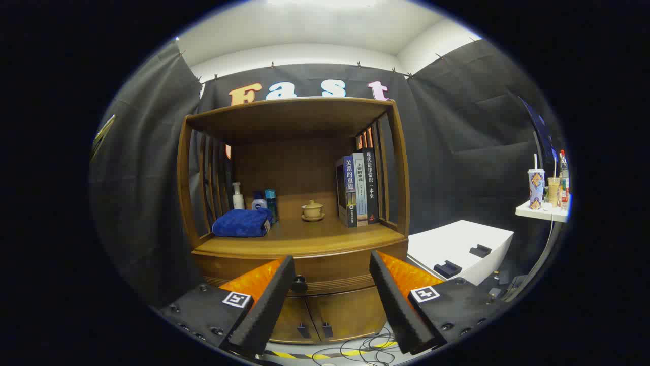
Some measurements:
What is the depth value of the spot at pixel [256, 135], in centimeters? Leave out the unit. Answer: 56.8
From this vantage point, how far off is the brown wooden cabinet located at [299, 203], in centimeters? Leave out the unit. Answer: 69.6
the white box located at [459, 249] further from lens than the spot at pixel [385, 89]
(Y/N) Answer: N
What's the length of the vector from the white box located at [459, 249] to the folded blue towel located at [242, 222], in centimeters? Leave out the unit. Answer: 79.7
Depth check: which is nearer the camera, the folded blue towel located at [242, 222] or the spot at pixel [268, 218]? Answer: folded blue towel located at [242, 222]
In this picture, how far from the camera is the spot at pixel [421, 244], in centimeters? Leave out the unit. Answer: 60.4
